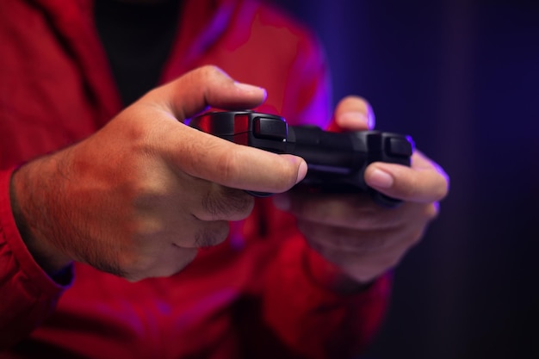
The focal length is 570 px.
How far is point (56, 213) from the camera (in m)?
0.35
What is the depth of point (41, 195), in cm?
35.9
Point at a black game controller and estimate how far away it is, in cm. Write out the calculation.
Location: (313, 148)
Edges: (191, 119), (408, 165)
Size in pixels = √((408 - 191)² + (165 - 119)²) = 222 px
Actual size ≈ 14.0 cm
Depth = focal length · actual size / size in pixels = 570 · 14.0 / 222 = 35.9 cm
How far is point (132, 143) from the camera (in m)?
0.33
